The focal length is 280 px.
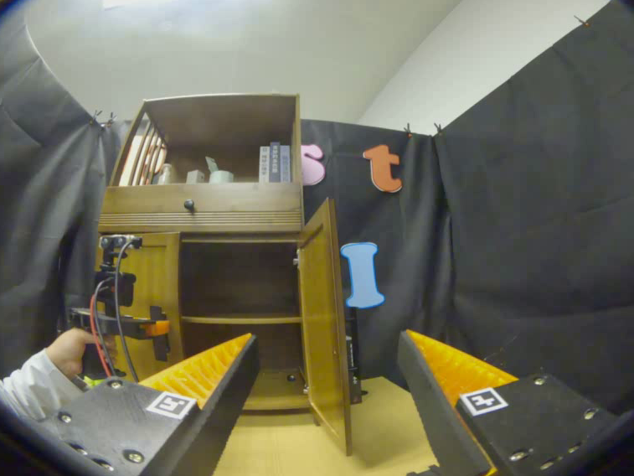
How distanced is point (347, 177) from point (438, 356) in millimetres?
1119

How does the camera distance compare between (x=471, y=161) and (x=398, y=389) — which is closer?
(x=398, y=389)

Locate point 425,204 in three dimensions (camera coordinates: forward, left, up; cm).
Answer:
(116.8, -50.2, 17.1)

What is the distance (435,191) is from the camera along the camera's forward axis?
119.3 centimetres

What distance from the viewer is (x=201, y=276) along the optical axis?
2.911 ft

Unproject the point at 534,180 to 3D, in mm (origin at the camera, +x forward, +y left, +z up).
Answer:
(705, -771, 220)

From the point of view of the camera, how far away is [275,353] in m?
0.891

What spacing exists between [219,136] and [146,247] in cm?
69.6

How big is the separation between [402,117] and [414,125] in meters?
0.321

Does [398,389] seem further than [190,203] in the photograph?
Yes

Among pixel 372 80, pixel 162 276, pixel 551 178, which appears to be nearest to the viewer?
pixel 162 276

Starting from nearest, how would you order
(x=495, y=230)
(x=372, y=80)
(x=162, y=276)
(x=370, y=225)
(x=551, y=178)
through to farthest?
(x=162, y=276)
(x=551, y=178)
(x=495, y=230)
(x=370, y=225)
(x=372, y=80)

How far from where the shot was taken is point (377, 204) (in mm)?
1151

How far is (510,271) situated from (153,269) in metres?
1.084

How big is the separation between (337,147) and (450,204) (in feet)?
2.047

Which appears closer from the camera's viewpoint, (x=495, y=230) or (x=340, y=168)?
(x=495, y=230)

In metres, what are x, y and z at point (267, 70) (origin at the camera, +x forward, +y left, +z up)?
(1.880, 0.446, 1.625)

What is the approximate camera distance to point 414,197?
1190 millimetres

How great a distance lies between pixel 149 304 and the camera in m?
0.474

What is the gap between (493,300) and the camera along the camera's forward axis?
833 millimetres

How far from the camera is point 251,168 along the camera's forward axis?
1.056m

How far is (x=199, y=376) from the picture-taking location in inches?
3.86

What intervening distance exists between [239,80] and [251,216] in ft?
6.786
